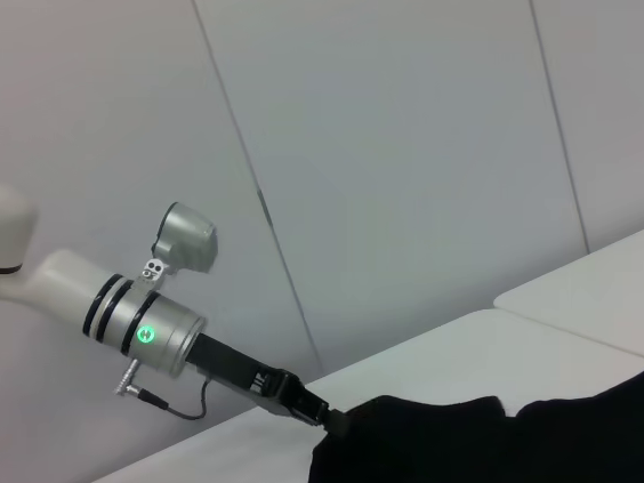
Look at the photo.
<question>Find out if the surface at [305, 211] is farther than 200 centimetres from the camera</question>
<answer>no</answer>
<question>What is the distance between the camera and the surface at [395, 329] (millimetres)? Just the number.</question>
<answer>910</answer>
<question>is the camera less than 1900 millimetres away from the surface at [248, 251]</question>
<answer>yes</answer>
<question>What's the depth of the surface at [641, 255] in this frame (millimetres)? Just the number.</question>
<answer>865</answer>
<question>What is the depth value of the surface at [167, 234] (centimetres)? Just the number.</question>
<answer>59.1</answer>
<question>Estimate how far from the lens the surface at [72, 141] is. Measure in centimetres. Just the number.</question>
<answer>76.4</answer>
